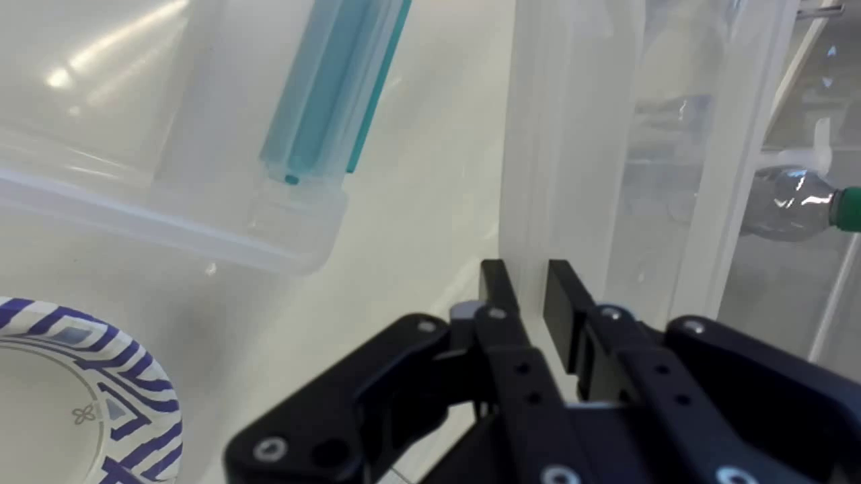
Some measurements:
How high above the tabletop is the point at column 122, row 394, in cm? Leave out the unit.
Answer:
2.1
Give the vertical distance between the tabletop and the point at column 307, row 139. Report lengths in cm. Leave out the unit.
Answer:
11.4
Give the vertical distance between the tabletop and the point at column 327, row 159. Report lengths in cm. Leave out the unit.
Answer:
11.8
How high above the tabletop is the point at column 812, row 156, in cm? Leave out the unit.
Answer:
18.0
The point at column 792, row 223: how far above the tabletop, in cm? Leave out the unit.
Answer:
18.1
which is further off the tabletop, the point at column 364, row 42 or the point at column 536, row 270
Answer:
point at column 536, row 270
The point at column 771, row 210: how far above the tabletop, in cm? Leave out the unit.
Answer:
16.7
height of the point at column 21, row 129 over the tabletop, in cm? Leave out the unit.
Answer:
0.0
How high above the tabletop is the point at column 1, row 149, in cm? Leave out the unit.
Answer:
0.0
